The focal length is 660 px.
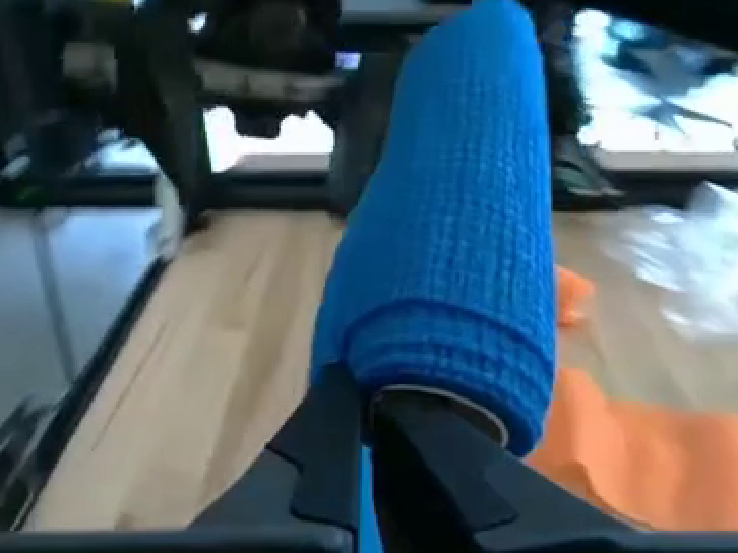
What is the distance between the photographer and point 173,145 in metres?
0.231

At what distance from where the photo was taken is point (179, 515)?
0.360m

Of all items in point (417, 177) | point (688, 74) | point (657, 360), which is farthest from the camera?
point (688, 74)

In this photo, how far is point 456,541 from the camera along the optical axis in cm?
6.2

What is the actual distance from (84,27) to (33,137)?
54.0cm

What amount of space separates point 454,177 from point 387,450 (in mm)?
53

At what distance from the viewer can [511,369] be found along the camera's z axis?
0.095m

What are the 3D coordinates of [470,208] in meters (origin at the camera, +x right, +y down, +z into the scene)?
(0.017, -0.011, 0.113)

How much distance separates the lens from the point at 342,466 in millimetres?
71

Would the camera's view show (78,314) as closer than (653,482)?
No

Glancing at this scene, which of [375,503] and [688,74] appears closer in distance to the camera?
[375,503]

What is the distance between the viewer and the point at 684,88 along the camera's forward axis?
294.1cm

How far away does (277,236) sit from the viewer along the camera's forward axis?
65.9 centimetres

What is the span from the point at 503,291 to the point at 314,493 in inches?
1.92

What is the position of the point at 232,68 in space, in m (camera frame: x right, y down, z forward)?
(-0.059, -0.089, 0.277)

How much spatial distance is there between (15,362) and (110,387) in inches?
56.98

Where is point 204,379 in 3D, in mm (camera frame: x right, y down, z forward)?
(-119, 74, 465)

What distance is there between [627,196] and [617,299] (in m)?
0.178

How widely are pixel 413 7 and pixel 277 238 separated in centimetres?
52.6

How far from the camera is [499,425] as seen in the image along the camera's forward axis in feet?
0.308

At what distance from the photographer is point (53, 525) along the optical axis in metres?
0.351

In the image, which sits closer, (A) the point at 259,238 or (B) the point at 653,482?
(B) the point at 653,482

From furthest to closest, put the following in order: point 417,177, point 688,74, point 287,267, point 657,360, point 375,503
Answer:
point 688,74 → point 287,267 → point 657,360 → point 417,177 → point 375,503
